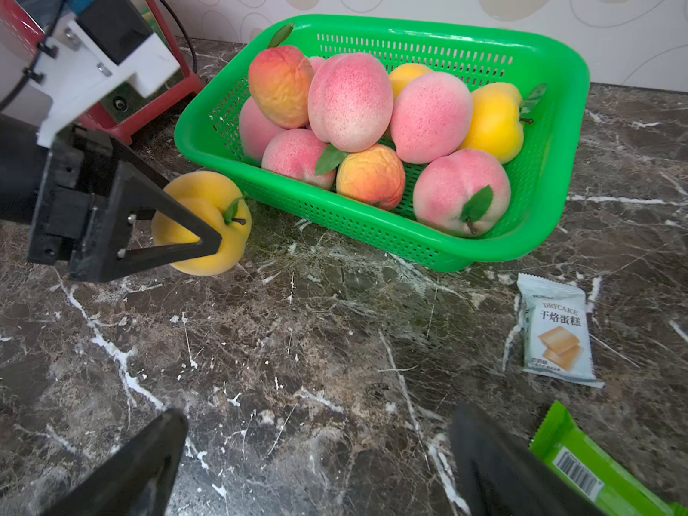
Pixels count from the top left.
### After going 2.6 centimetres forward, am I still short of the green packet located at x=588, y=469?
yes

### how far is the hand from the white snack packet located at x=555, y=330 at the finger tips
[cm] Don't use digits.
twenty-four centimetres

### how much do i slide the jaws over and up or down so they're lined up on the green packet located at x=588, y=469
[cm] Don't use digits.
eighteen centimetres to the right and twelve centimetres down

